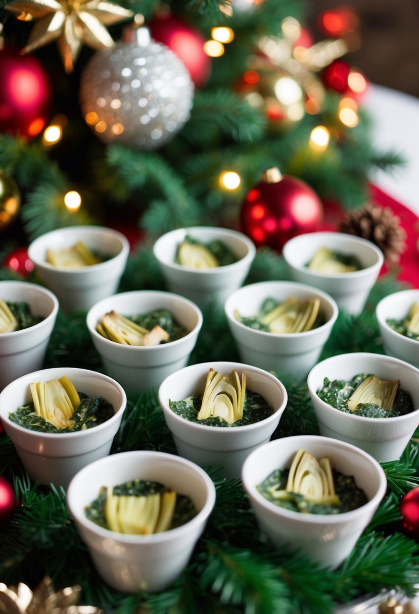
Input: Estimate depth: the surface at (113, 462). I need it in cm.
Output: 50.2
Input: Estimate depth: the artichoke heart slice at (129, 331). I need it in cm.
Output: 60.5
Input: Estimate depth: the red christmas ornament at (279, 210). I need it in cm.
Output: 71.5
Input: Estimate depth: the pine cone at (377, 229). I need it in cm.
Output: 71.8
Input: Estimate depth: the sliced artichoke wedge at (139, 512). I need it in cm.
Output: 48.9
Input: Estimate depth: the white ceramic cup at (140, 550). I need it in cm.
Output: 46.3
